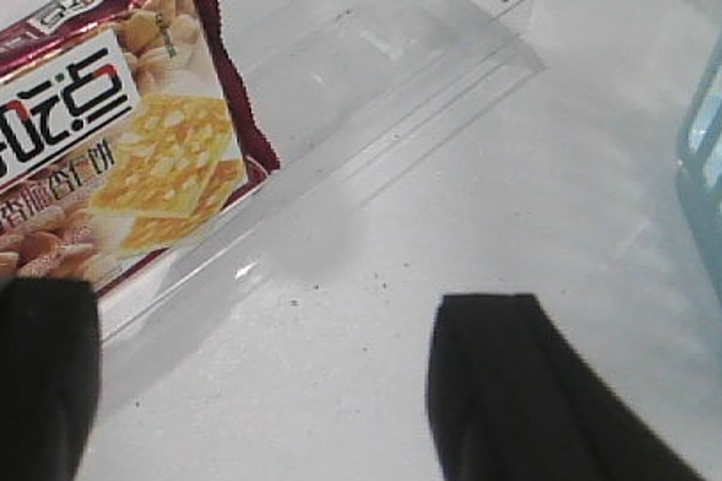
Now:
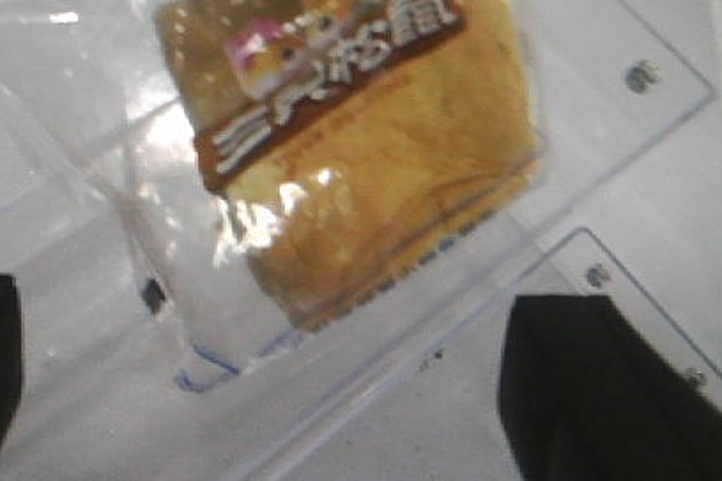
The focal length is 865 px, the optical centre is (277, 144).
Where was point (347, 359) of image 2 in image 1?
[291, 25]
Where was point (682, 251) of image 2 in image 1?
out of view
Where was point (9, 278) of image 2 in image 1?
on the gripper
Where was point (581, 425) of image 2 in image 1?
on the gripper
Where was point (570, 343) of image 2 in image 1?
on the gripper
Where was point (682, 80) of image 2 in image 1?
out of view
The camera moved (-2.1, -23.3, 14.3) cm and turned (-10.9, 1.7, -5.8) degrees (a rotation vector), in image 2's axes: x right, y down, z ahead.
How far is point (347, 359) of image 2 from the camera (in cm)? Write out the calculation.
Same point in image 1: (291, 25)
Lens distortion: small
Corrected for the turn = (291, 25) rotated by (10.9, -1.7, 5.8) degrees = (286, -148)
Disparity in y = -148 - 359 = -507 px
Pixels from centre = -148 - 144 = -292 px
Depth = (focal length * move down - pixels from centre * move ahead) / disparity = (865 * (-23.3) - (-292) * 14.3) / (-507) = (-20154.5 - (-4175.6)) / (-507) = -15978.9 / (-507) = 31.5 cm
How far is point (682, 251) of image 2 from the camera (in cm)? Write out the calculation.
Same point in image 1: out of view, so can't triangulate
Estimated depth ~ 34.3 cm
